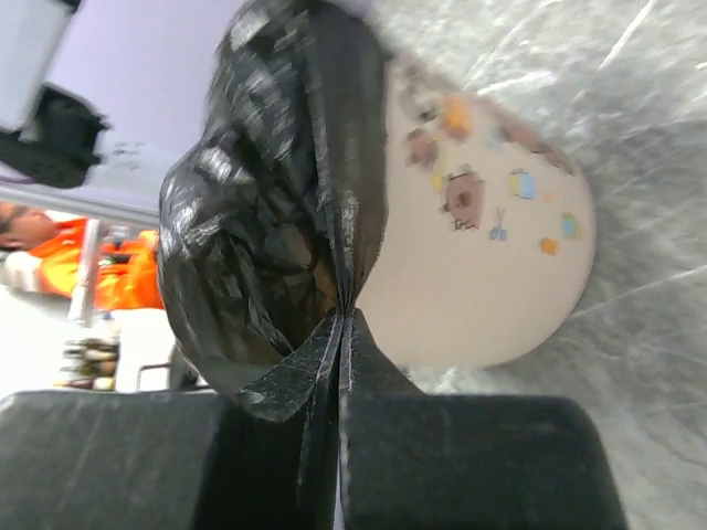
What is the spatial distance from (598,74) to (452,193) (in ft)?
0.75

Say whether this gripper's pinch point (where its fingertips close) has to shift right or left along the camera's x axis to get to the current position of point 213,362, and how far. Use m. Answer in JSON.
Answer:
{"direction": "left", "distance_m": 0.049}

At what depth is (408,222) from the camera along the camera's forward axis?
191 millimetres

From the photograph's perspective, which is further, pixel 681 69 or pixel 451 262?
pixel 681 69

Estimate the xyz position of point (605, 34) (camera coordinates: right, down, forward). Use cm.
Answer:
(19.5, -18.2, 34.2)

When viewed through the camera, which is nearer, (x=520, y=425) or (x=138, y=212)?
(x=520, y=425)

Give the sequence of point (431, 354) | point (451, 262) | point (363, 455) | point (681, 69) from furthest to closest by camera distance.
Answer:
point (681, 69)
point (431, 354)
point (451, 262)
point (363, 455)

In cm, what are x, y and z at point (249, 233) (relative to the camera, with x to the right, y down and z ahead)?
(-3.9, -1.0, 15.1)

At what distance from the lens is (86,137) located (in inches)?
18.92

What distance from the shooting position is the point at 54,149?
0.45 m

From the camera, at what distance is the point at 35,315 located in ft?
8.42

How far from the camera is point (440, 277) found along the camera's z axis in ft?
0.69

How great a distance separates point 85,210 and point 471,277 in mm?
761

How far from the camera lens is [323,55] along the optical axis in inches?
6.03

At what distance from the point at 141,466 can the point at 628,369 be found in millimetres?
322

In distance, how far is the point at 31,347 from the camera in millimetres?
2488

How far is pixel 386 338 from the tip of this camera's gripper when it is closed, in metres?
0.07

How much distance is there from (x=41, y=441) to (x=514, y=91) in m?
0.46

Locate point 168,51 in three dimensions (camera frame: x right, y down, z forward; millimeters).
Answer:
(-323, -354, 719)

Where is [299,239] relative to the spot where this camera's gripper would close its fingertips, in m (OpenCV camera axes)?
(-0.016, -0.027, 0.003)

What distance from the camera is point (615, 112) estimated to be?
323 mm

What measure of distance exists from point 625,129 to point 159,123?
2.459 feet

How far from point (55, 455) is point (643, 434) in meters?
0.32

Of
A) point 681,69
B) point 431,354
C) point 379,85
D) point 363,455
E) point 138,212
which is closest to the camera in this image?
point 363,455

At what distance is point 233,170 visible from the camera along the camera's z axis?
0.15m

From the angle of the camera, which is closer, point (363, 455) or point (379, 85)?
point (363, 455)

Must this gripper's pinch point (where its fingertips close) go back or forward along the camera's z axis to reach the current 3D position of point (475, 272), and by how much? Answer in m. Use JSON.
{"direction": "forward", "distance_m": 0.076}
